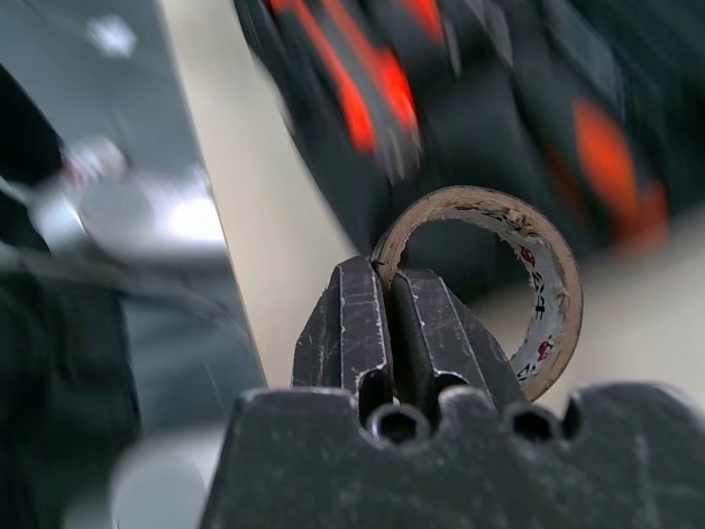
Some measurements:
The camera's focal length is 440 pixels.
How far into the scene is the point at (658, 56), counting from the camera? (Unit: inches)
6.5 in
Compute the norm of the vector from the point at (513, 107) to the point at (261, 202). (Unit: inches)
4.5 in
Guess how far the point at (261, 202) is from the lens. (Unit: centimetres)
20.4 cm
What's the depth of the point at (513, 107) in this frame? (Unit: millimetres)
173 mm
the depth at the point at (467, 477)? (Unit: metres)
0.044 m
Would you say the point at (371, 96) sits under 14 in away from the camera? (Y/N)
Y
